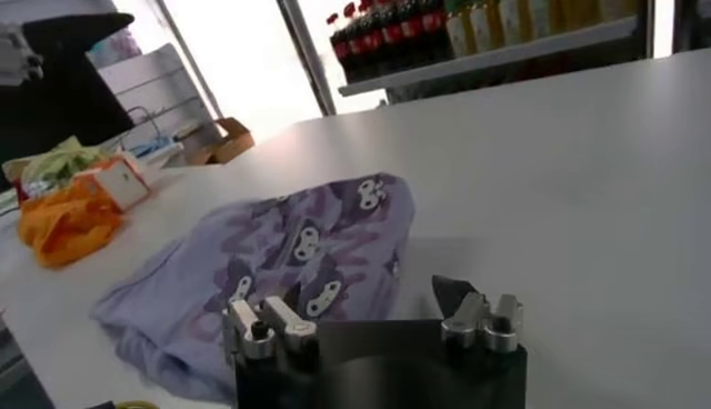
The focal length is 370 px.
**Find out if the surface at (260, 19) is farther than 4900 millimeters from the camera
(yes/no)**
No

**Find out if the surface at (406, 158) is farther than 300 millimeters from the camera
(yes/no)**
Yes

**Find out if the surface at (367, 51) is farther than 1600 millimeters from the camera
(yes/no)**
No

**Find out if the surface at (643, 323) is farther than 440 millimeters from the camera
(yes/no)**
No

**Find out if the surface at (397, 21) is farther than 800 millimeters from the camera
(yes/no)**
Yes

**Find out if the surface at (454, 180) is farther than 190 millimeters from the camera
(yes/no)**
Yes

